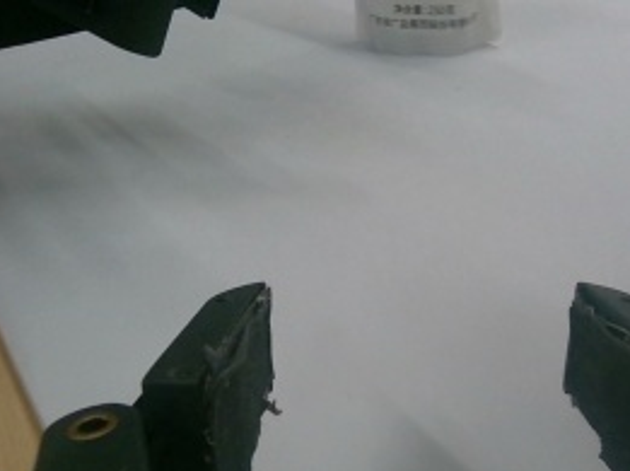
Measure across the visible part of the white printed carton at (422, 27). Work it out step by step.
Real span ≈ 9.2 cm
Endpoints: (358, 27), (500, 27)
Apparent span = 500 − 358 = 142 px
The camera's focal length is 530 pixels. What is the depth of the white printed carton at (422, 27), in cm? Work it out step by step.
Depth = focal length × real span / apparent span = 530 × 9.2 / 142 = 34.3 cm
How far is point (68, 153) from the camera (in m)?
0.256
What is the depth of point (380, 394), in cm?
15.6
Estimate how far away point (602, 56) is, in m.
0.323
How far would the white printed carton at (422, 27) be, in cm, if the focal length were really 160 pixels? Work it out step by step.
Depth = focal length × real span / apparent span = 160 × 9.2 / 142 = 10.4 cm
